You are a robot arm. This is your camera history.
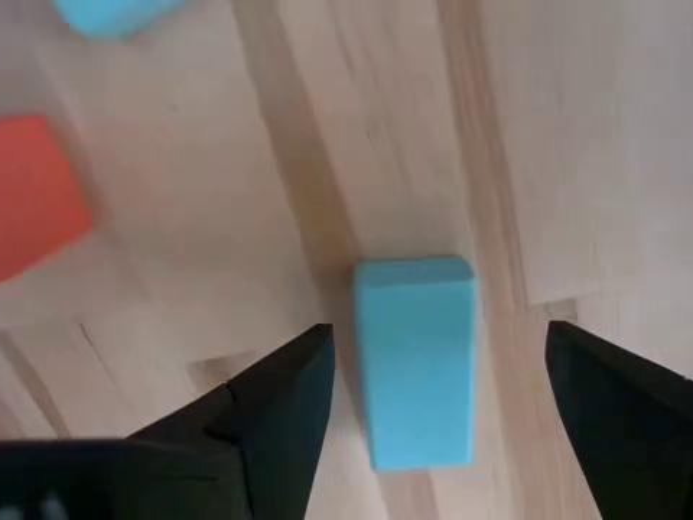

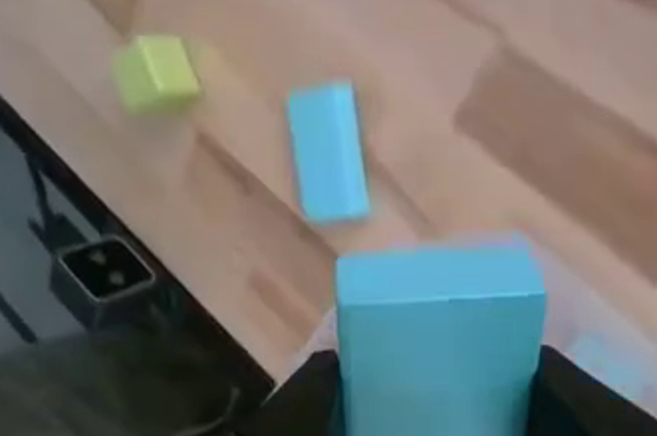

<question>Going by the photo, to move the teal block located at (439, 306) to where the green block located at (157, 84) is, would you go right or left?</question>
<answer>left</answer>
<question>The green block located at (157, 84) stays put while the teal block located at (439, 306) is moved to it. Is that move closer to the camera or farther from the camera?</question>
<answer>farther</answer>
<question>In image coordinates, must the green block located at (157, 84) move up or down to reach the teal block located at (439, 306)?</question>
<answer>down</answer>
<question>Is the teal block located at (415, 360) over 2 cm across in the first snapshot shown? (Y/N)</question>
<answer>Y</answer>
